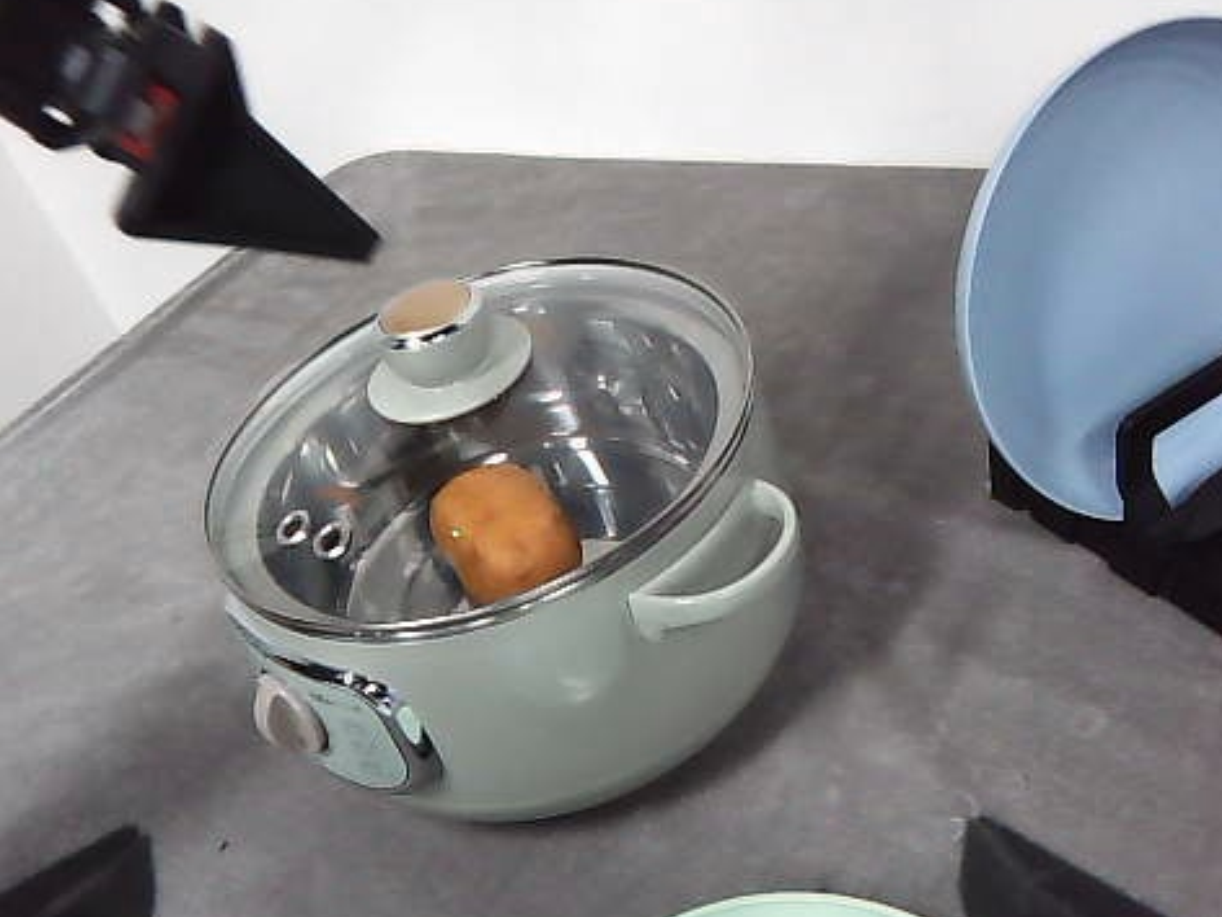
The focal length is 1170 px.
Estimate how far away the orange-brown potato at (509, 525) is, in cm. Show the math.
Real size ≈ 5.5 cm
Edges: (446, 557), (555, 502)
Apparent size = √((555 - 446)² + (557 - 502)²) = 122 px
Distance = focal length × real size / apparent size = 1170 × 5.5 / 122 = 52.7 cm
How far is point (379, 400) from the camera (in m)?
0.47
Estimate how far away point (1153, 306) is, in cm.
51.0
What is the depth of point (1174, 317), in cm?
51.4
